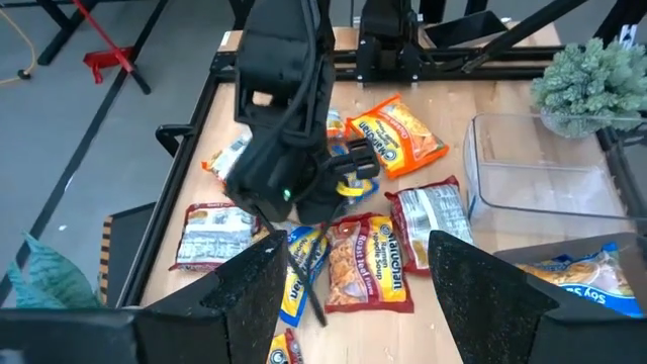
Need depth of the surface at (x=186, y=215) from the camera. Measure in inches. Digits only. 21.2
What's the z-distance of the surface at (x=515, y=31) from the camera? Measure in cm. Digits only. 55.8
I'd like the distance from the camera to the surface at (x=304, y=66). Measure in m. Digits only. 0.260
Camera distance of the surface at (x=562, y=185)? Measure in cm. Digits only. 51.5
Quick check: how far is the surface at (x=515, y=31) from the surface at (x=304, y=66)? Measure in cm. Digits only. 48.5
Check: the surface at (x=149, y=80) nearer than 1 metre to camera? No
